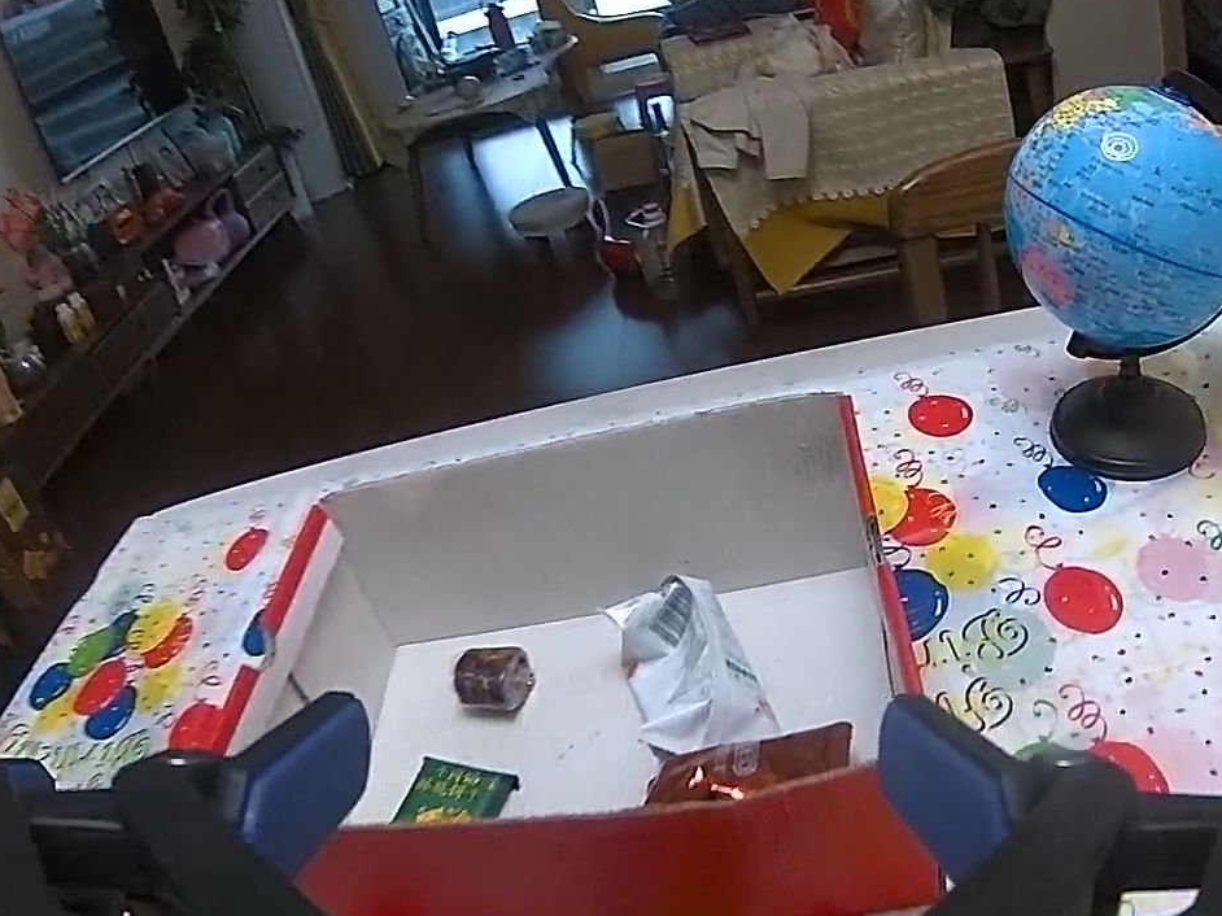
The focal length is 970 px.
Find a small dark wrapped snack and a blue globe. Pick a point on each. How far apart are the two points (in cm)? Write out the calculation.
Small dark wrapped snack: at (494, 676), depth ≈ 47.2 cm
Blue globe: at (1130, 222), depth ≈ 39.8 cm
Gap in the image plane ≈ 37.1 cm
Depth gap = 47.2 - 39.8 = 7.4 cm
Total distance = sqrt(gap in the image plane^2 + depth gap^2) = sqrt(37.1^2 + 7.4^2) = 37.8 cm
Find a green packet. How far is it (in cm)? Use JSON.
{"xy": [452, 789], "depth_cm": 43.2}
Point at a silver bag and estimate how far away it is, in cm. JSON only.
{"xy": [695, 670], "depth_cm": 42.7}
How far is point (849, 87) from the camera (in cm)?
184.7
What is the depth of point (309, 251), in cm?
393.0
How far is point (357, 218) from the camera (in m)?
4.131
